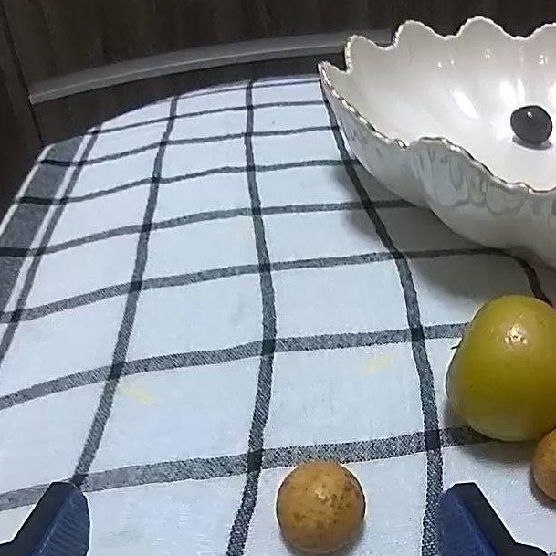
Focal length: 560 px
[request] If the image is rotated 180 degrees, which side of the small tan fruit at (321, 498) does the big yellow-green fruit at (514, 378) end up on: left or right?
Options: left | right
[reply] left
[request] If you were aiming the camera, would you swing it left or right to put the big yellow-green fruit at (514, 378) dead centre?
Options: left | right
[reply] right
